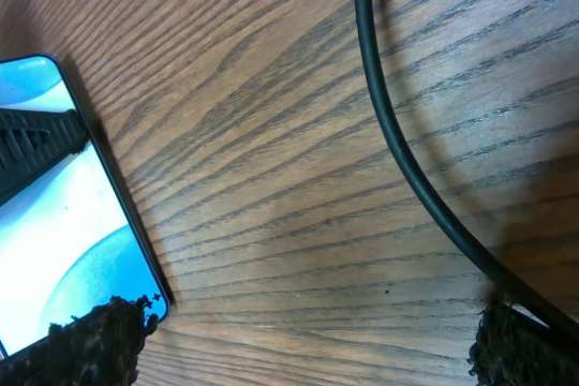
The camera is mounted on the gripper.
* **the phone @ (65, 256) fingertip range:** 171 mm
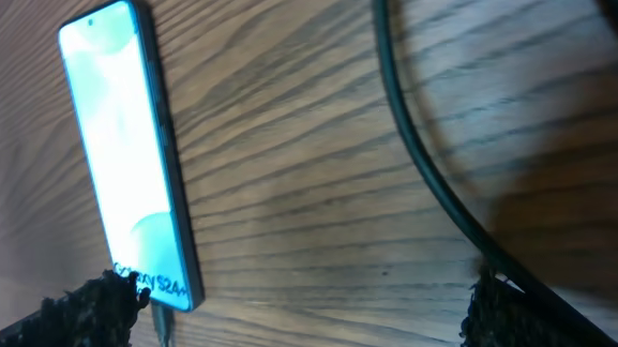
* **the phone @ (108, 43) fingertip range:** 155 mm
